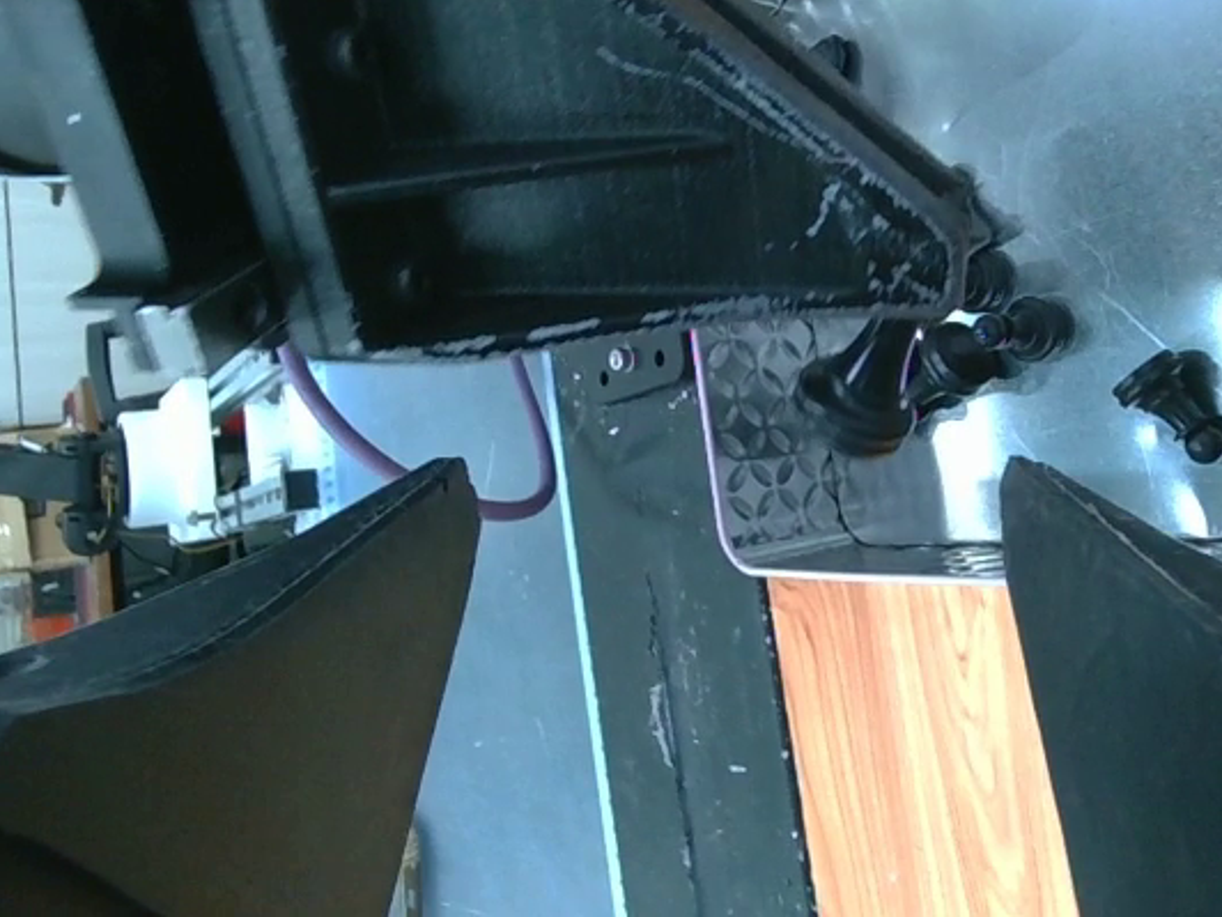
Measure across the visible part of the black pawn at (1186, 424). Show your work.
Real size: about 2.5 cm
Opposite edges: (1139, 366), (1216, 461)
Apparent size = sqrt((1216 - 1139)^2 + (461 - 366)^2) = 122 px
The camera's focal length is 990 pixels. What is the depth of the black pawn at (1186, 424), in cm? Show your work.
Distance from the camera = focal length * real size / apparent size = 990 * 2.5 / 122 = 20.3 cm
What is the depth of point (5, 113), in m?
0.124
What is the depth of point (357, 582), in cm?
10.2
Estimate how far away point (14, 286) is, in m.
3.017
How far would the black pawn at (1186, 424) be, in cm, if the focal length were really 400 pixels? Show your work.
Distance from the camera = focal length * real size / apparent size = 400 * 2.5 / 122 = 8.2 cm
